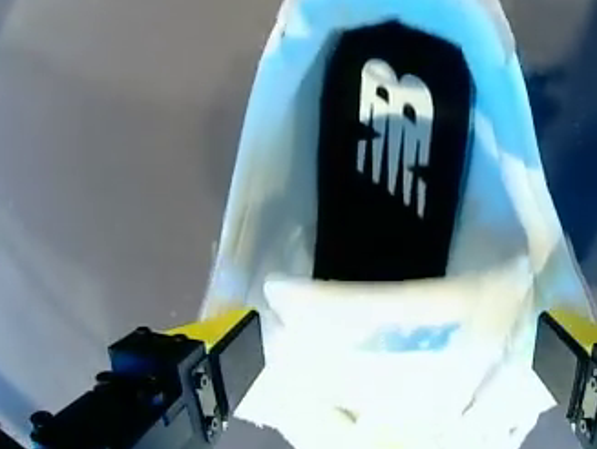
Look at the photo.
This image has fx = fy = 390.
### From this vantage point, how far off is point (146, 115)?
Roughly 19.9 centimeters.

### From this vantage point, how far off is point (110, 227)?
Roughly 22.3 centimeters.

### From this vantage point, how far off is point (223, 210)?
Roughly 20.6 centimeters.

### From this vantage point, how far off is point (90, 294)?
Roughly 24.2 centimeters.

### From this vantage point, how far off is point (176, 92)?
Roughly 19.2 centimeters.

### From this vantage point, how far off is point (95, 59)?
Roughly 19.6 centimeters.

